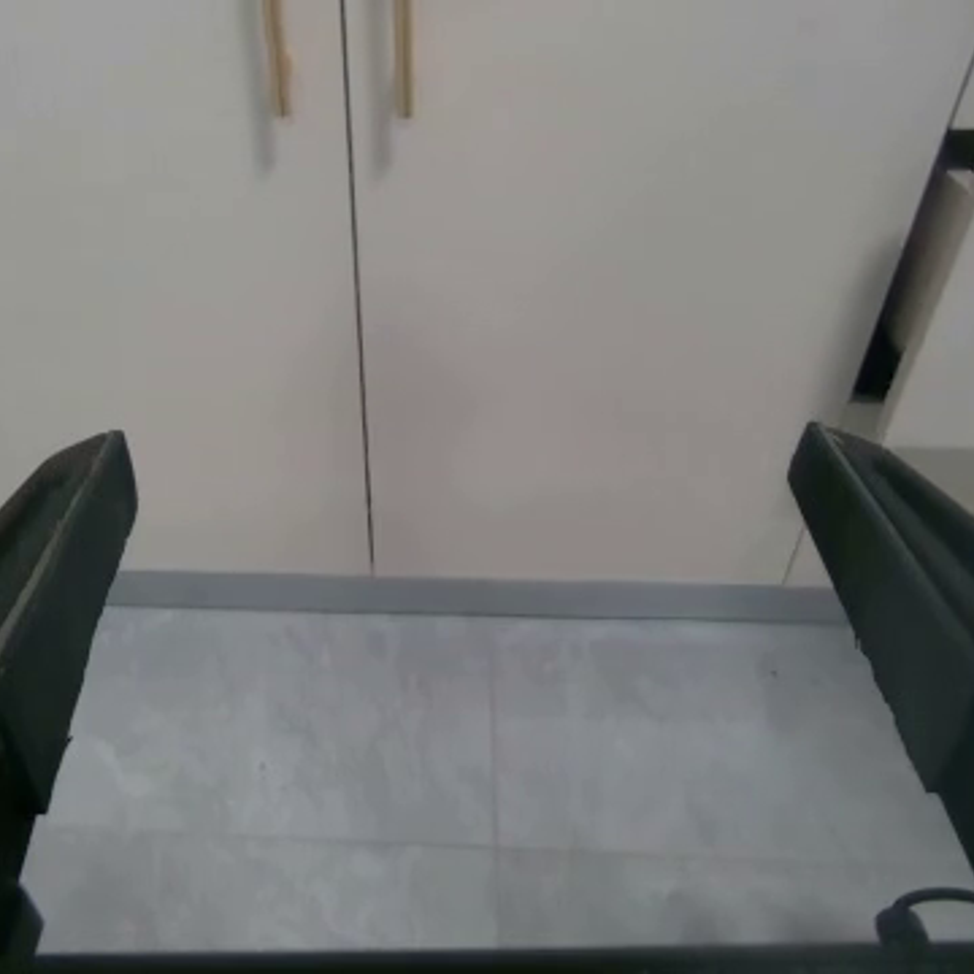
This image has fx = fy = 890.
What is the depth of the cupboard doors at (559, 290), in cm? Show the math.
Real size ≈ 38.6 cm
Opposite edges: (363, 290), (883, 290)
Apparent size = 883 - 363 = 520 px
Depth = focal length × real size / apparent size = 890 × 38.6 / 520 = 66.1 cm
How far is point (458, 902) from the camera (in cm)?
75.6
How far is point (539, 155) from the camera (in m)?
0.60
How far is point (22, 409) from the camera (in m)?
0.74
